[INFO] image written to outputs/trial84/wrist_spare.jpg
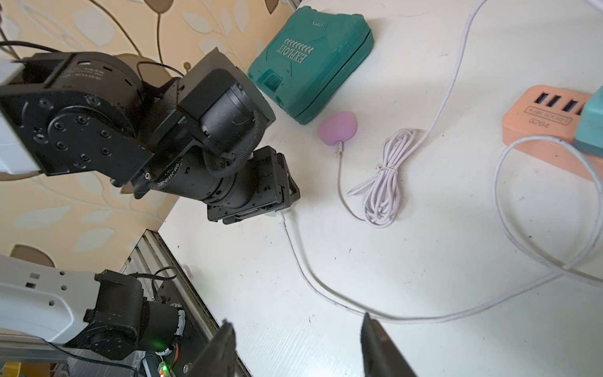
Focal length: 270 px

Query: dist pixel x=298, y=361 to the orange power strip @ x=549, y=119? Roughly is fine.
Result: around 327 mm
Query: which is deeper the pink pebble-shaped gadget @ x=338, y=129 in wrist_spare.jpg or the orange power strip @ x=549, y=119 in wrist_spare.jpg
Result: the pink pebble-shaped gadget
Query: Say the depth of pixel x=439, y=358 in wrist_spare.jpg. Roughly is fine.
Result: around 231 mm
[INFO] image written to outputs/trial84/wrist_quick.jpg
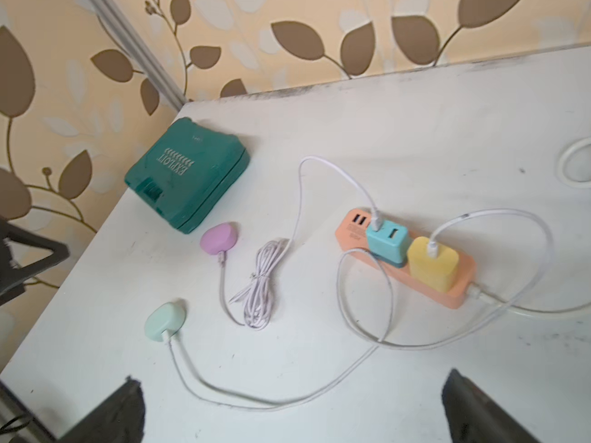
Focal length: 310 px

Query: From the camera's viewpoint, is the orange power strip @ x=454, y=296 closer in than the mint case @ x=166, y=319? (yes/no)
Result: yes
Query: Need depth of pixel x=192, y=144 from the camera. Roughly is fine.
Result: around 623 mm
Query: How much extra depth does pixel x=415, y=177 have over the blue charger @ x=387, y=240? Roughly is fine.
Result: around 108 mm
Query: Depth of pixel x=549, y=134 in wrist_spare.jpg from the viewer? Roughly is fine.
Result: around 227 mm
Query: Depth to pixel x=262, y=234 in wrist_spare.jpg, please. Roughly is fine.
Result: around 418 mm
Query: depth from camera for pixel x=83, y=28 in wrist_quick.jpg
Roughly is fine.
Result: around 672 mm
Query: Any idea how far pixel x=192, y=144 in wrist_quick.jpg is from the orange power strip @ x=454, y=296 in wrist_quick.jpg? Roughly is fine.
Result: around 532 mm
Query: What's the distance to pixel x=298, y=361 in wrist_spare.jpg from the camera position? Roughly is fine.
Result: around 299 mm
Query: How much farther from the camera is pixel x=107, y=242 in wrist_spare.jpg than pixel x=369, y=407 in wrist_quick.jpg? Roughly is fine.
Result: 293 mm
